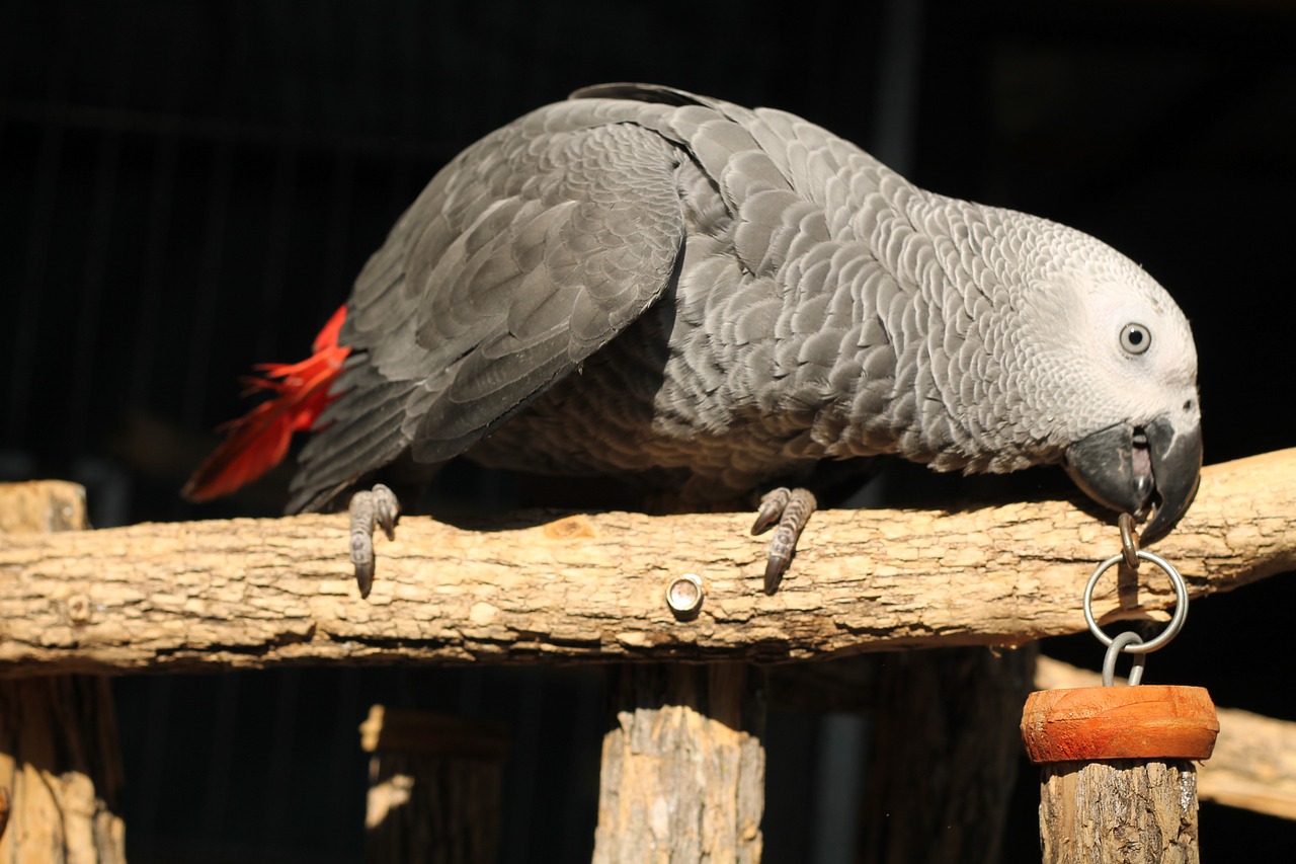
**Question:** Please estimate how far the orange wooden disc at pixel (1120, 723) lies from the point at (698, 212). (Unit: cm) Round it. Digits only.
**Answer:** 23

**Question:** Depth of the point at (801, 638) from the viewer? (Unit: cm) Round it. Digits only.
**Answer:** 55

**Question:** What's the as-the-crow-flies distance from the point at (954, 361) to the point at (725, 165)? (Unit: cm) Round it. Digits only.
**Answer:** 11

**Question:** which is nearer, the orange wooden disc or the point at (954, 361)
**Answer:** orange wooden disc

